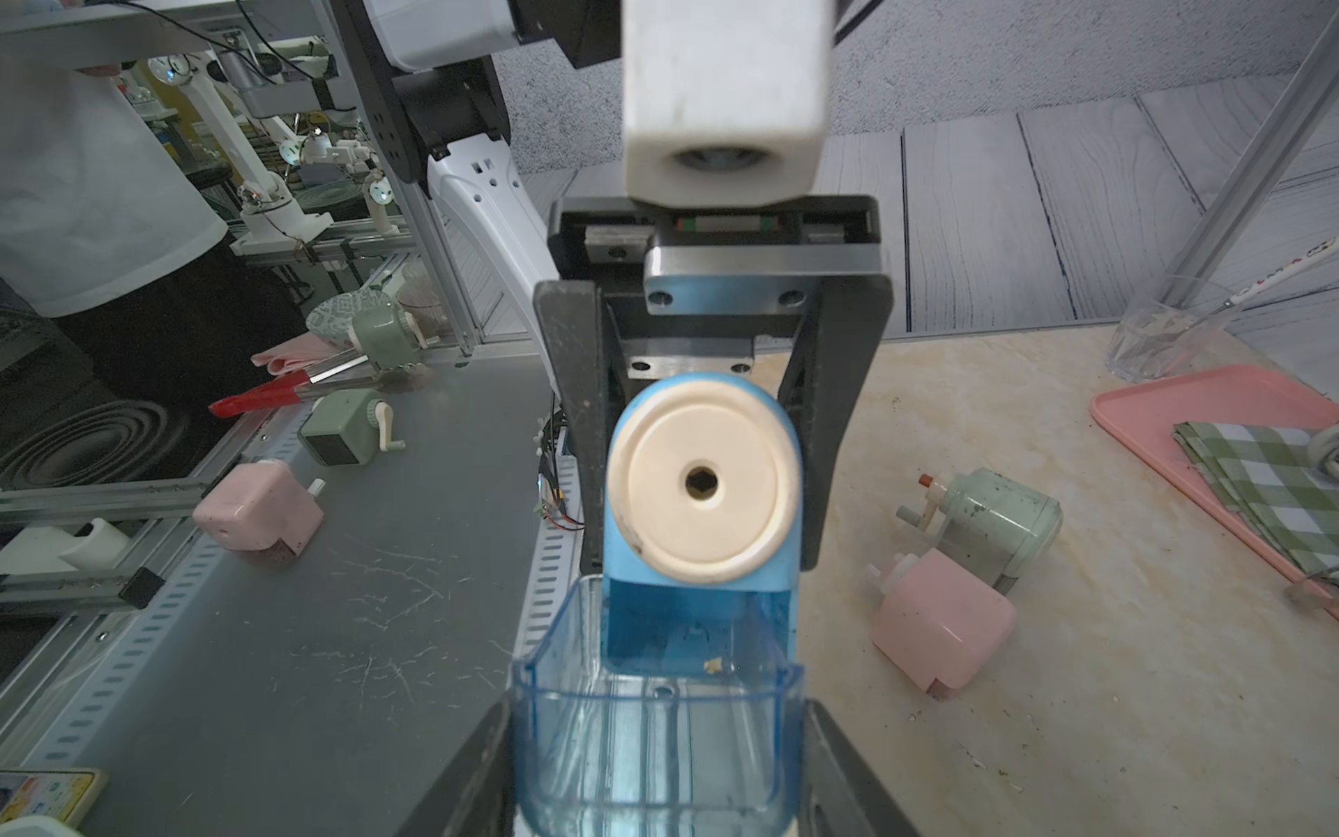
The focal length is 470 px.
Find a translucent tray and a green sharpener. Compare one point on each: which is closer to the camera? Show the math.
Translucent tray: pixel (644, 757), depth ~ 8.2 cm
Green sharpener: pixel (346, 431), depth ~ 51.4 cm
Comparison: 8.2 < 51.4
Answer: translucent tray
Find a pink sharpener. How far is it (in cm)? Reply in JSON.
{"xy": [262, 515], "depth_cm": 43.0}
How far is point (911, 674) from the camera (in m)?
0.34
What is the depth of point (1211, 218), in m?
0.58
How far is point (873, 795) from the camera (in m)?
0.07
